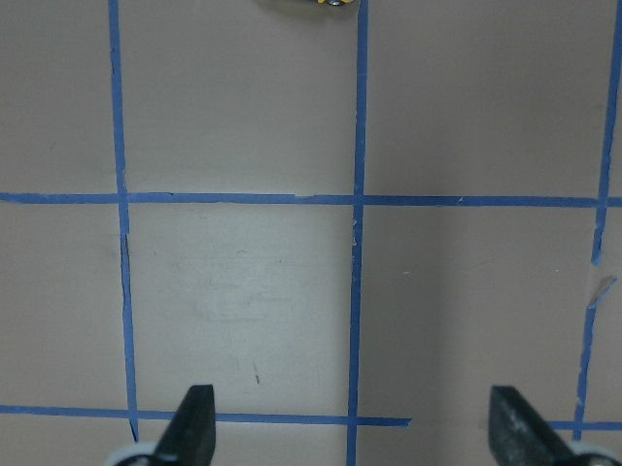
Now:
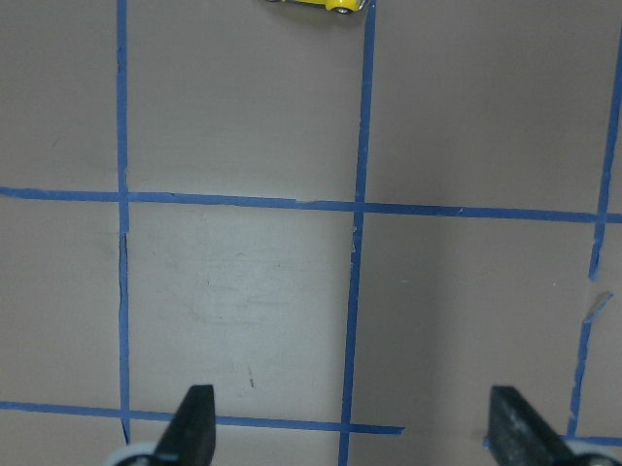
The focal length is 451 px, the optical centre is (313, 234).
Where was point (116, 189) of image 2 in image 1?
[115, 191]
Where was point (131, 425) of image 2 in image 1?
[139, 425]
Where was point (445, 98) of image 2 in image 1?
[441, 87]
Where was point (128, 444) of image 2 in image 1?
[135, 443]
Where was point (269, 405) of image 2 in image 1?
[276, 401]
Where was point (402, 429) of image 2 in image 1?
[409, 421]
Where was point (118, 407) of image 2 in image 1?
[125, 407]
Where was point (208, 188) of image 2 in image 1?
[207, 186]
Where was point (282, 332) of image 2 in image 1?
[286, 328]
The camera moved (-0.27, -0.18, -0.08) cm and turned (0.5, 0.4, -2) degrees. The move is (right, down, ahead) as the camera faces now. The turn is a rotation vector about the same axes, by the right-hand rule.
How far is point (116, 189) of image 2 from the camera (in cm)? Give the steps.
Same point in image 1: (115, 191)
Lens distortion: small
With the camera's turn undone = (115, 191) rotated by (-0.5, -0.4, 2) degrees = (113, 188)
Disparity in x = 113 - 116 = -3 px, too small to triangulate
Estimated depth ≈ 46.1 cm
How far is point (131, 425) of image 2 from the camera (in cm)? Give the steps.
Same point in image 1: (139, 425)
Lens distortion: small
With the camera's turn undone = (139, 425) rotated by (-0.5, -0.4, 2) degrees = (128, 424)
Disparity in x = 128 - 131 = -3 px, too small to triangulate
Estimated depth ≈ 49.6 cm
